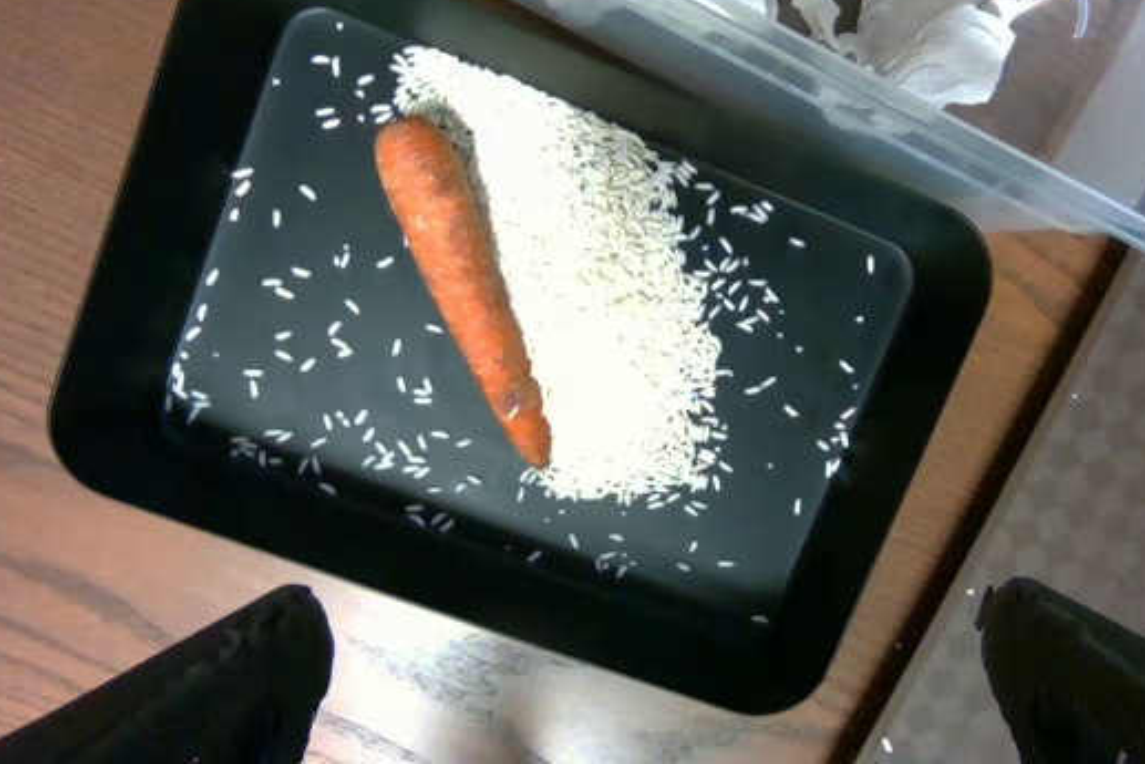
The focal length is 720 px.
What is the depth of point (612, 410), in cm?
27.5
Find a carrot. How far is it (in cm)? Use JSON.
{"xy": [419, 164], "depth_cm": 23.5}
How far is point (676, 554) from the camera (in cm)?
28.4
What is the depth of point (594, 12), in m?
0.226
